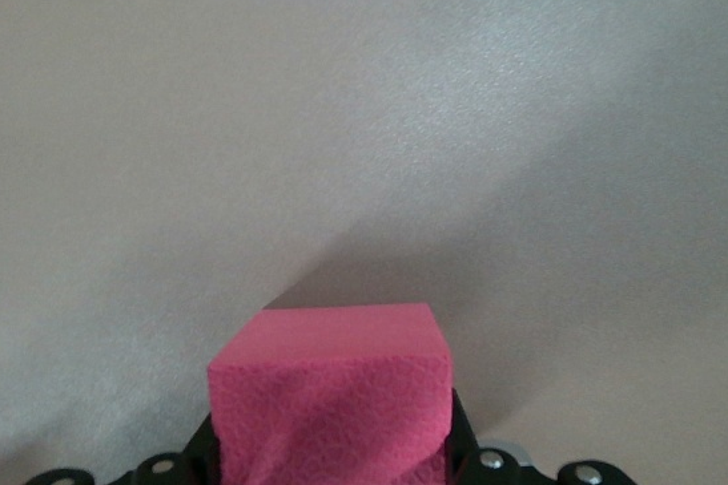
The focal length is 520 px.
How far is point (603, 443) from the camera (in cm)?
18.3
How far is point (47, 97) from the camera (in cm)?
17.9
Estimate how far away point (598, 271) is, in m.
0.181
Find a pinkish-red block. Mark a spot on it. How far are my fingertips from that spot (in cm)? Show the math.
Where the fingertips would meet: pixel (340, 408), depth ≈ 16.4 cm
Pinkish-red block: pixel (332, 397), depth ≈ 12.3 cm
Forward = object depth − fingertip depth = 12.3 − 16.4 = -4.1 cm
Right of the fingertips ≈ 0.1 cm
Down from the fingertips ≈ -1.7 cm
Total distance = √(forward² + right² + down²) = √((-4.1)² + 0.1² + (-1.7)²) = 4.4 cm
